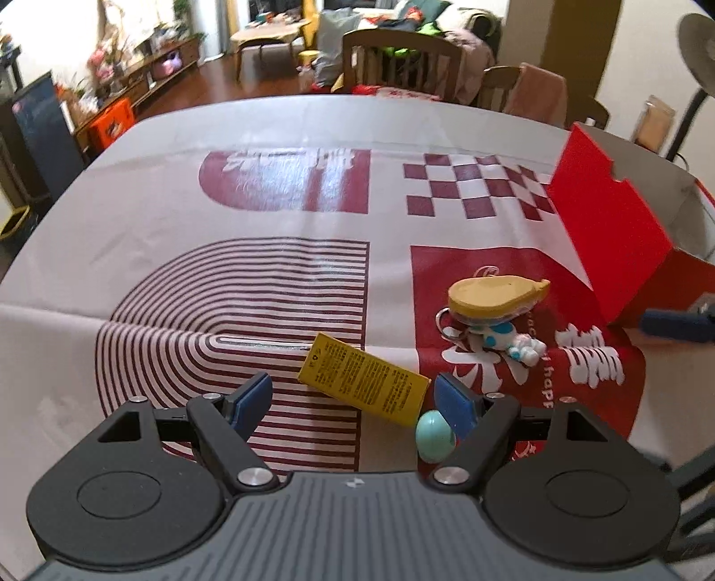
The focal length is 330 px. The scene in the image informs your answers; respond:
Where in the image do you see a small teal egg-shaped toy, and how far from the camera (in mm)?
(434, 436), 165 mm

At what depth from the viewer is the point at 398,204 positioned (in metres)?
0.328

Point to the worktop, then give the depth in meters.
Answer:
(134, 215), 0.317 meters

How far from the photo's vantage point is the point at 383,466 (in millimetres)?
184

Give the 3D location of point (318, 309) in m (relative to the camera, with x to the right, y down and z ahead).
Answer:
(-0.027, 0.009, 0.250)

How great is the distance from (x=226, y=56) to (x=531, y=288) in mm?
4752

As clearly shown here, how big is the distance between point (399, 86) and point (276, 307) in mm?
1652

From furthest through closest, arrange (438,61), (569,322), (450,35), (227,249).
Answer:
(450,35), (438,61), (227,249), (569,322)

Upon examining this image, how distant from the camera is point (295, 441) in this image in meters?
0.191

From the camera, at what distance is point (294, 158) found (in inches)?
14.87

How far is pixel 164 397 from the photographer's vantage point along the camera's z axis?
200mm

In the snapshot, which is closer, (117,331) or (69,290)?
(117,331)

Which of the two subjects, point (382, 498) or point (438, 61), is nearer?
point (382, 498)

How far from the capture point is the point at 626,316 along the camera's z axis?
227 millimetres

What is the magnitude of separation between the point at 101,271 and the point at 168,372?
0.159 m

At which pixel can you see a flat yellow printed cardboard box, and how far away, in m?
[362, 379], 0.182 m

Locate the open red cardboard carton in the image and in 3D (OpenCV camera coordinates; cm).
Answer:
[611, 233], at (23.8, -5.9, 23.8)

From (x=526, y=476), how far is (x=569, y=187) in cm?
36.5

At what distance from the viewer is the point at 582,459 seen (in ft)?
0.181

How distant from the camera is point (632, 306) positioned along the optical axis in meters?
0.215

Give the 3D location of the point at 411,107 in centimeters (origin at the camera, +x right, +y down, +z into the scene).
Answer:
(9.6, -31.8, 49.2)
